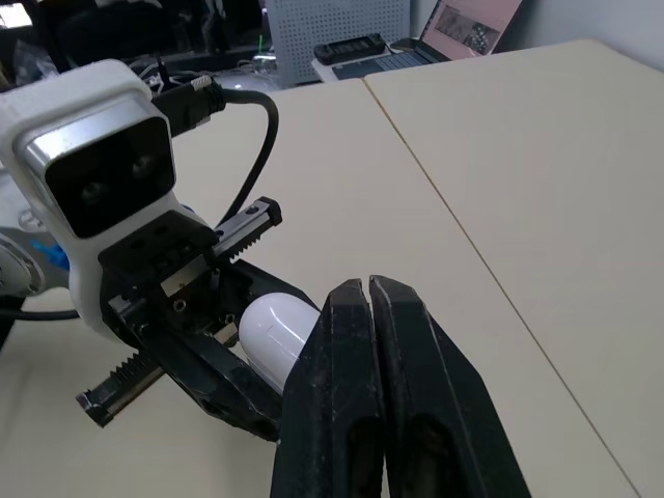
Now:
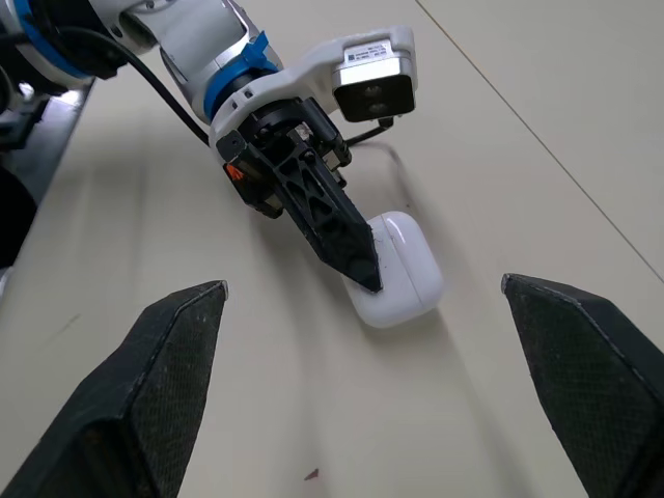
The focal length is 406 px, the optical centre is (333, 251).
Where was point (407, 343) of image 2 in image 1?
out of view
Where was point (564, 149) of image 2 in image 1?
[500, 271]
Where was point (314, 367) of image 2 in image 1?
out of view
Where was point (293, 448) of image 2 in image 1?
out of view
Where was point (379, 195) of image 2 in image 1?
hidden
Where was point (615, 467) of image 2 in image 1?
on the gripper
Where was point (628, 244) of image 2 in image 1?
[558, 390]
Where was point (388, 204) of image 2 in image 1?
hidden
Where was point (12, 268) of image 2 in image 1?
out of view
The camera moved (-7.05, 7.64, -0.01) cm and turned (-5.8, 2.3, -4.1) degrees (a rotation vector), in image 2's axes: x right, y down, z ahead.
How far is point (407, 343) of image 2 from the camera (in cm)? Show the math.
Same point in image 1: out of view, so can't triangulate
Depth by eye: about 21.8 cm
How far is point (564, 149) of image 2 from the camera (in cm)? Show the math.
Same point in image 1: (500, 271)
Lens distortion: small
With the camera's turn undone = (500, 271) rotated by (5.8, -2.3, 4.1) degrees = (481, 241)
Disparity in y = 241 - 149 = 92 px
Pixels from centre = 241 - 251 = -10 px
Depth = (focal length * move down - pixels from centre * move ahead) / disparity = (406 * 7.64 - (-10) * (-0.01)) / 92 = (3101.84 - 0.1) / 92 = 3101.74 / 92 = 33.7 cm
